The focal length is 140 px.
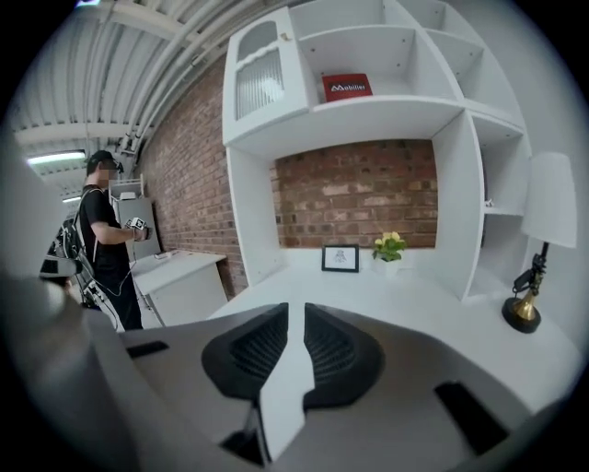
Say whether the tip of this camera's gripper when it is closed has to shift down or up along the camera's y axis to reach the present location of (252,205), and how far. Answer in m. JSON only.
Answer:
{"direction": "up", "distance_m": 0.169}

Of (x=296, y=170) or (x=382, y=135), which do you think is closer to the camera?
(x=382, y=135)

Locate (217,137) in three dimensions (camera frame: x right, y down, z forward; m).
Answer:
(-0.560, -0.686, 0.783)

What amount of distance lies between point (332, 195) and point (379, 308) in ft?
1.563

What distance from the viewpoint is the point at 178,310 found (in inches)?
24.49

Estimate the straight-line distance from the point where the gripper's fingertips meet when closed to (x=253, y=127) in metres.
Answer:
0.438

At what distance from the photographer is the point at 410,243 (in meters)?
0.513

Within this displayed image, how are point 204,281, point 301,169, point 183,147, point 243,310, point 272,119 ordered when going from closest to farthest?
1. point 272,119
2. point 243,310
3. point 301,169
4. point 204,281
5. point 183,147

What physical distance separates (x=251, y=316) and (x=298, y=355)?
242 mm

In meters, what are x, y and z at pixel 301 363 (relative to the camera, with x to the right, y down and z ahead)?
(0.008, 0.243, 0.207)

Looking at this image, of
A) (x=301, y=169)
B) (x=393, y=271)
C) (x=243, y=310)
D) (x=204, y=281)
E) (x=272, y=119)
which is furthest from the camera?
(x=204, y=281)

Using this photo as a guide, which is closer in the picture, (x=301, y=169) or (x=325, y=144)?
(x=325, y=144)

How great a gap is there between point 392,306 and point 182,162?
5.763ft

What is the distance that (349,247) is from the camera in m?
0.549

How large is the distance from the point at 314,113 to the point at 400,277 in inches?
23.24

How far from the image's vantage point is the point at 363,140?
442mm

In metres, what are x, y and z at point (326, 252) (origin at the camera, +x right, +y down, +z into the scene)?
(0.124, 0.072, 0.578)

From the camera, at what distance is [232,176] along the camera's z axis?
1.375ft

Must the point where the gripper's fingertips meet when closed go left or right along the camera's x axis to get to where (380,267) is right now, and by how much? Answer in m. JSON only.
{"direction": "right", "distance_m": 0.316}

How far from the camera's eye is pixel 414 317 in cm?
25.2

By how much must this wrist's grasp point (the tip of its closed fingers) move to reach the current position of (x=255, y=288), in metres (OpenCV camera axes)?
(-0.150, 0.146, 0.387)

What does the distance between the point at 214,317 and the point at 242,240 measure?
10.33 inches

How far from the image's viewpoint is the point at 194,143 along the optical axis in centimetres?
89.3

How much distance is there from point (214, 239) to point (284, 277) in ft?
2.513

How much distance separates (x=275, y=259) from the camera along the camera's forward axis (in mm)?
662

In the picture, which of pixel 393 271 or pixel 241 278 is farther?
pixel 241 278

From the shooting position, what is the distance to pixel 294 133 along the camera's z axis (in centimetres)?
38.3
